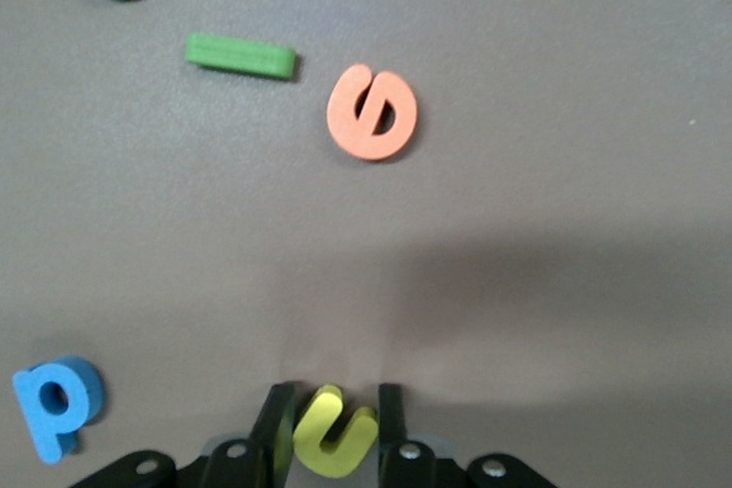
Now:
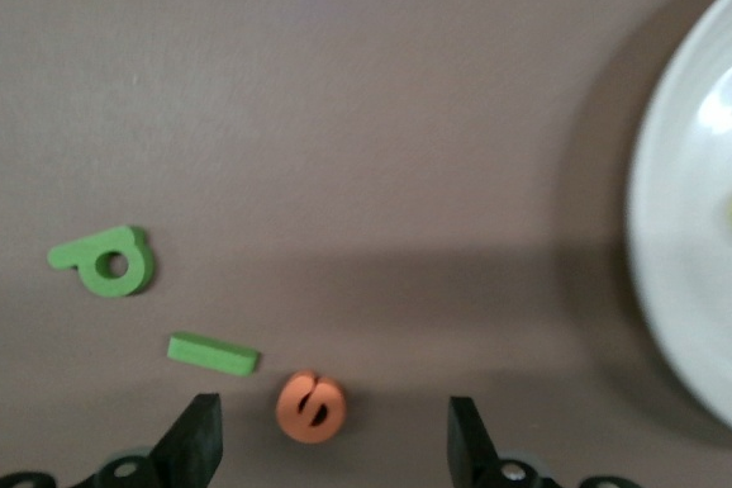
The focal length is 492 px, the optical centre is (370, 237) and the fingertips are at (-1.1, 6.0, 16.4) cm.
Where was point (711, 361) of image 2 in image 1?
out of view
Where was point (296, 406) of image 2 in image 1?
[352, 106]
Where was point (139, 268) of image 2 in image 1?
out of view
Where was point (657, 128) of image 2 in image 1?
out of view
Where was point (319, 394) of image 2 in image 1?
[380, 85]
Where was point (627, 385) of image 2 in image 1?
out of view
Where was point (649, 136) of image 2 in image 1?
out of view
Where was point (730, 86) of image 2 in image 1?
out of view
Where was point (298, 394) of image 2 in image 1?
[353, 90]
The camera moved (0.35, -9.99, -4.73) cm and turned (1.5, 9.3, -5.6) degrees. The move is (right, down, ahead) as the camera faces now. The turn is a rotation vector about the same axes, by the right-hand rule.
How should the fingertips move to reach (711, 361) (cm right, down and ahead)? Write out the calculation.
Match in image 1: out of view, so can't triangulate
Depth by eye: about 18.7 cm
Right of the camera: about 13.1 cm
Down from the camera: about 4.8 cm
Offset = (right, down, depth) - fingertips = (13.1, 4.8, 18.7) - (-1.1, 6.0, 16.4) = (14.2, -1.2, 2.3) cm
Between the fingers? no
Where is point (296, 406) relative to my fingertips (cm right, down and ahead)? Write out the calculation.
Match in image 1: (352, 106)
Lens distortion: small
With the camera's turn undone = (352, 106) rotated by (-1.5, -9.3, 5.6) degrees = (284, 113)
Disparity in y = 113 - 406 = -293 px
Pixels from centre = 113 - 237 = -124 px
Depth = (focal length * move down - pixels from centre * move ahead) / disparity = (492 * (-9.99) - (-124) * (-4.73)) / (-293) = (-4915.08 - 586.52) / (-293) = -5501.6 / (-293) = 18.8 cm
Right of the camera = (x - centre x) * depth / focal length = (296 - 370) * 18.8 / 492 = -2.8 cm
Down from the camera = (y - centre y) * depth / focal length = (406 - 237) * 18.8 / 492 = 6.5 cm
Offset = (right, down, depth) - fingertips = (-2.8, 6.5, 18.8) - (-1.1, 6.0, 16.4) = (-1.7, 0.5, 2.4) cm
Between the fingers? no
